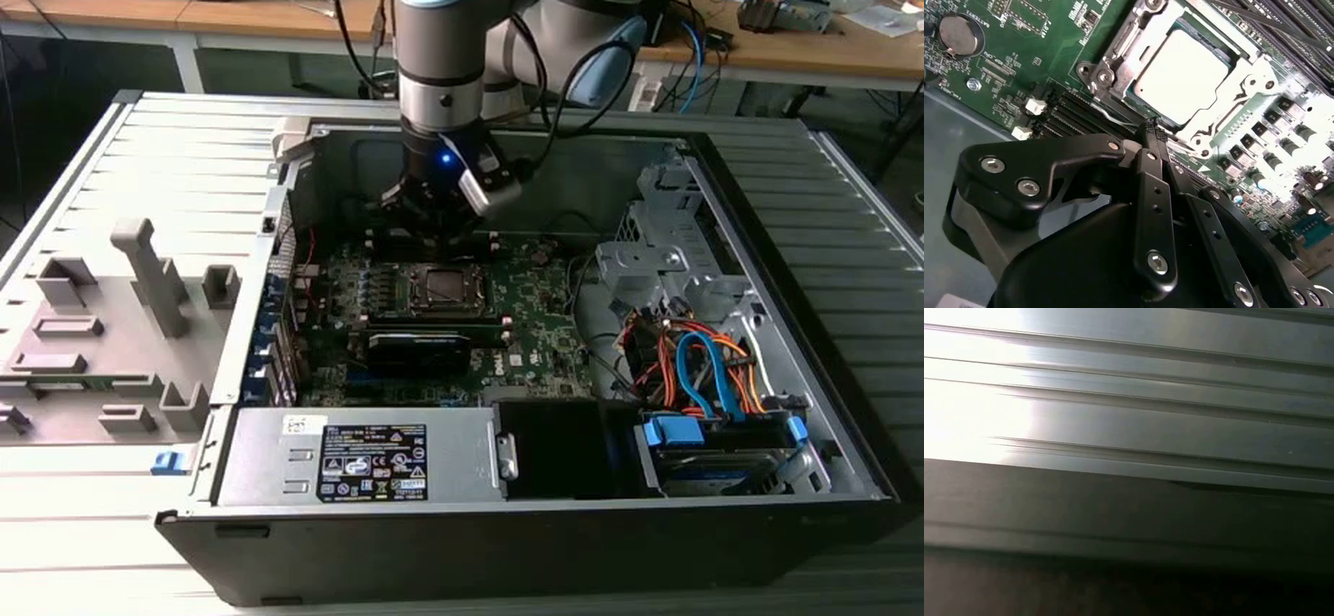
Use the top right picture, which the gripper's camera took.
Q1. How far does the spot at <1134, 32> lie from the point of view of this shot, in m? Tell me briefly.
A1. Maybe 0.133m.

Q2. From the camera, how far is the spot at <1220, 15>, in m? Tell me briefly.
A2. Somewhere near 0.131m.

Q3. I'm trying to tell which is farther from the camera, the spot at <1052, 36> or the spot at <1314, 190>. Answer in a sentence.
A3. The spot at <1314, 190> is deeper.

